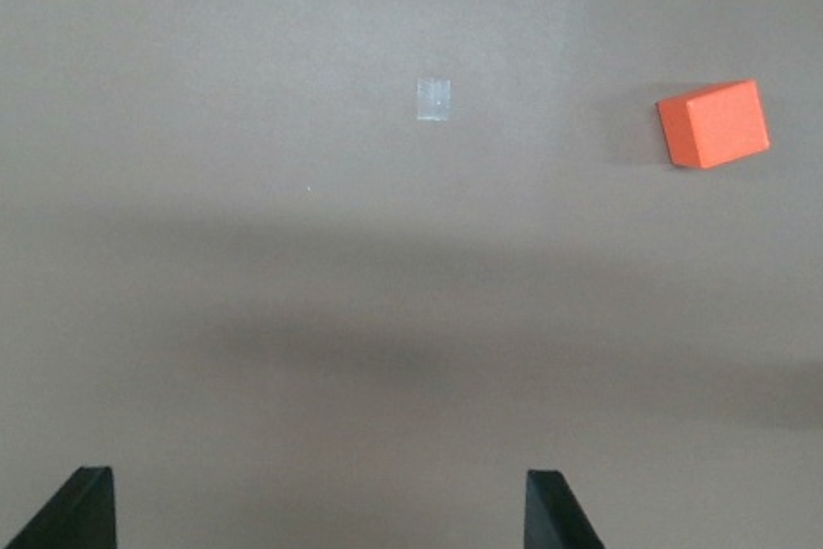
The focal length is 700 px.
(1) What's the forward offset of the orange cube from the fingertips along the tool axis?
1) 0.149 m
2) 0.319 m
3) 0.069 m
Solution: 2
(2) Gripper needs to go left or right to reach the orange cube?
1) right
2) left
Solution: 1
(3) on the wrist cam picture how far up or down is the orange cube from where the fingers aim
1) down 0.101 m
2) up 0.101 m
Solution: 2
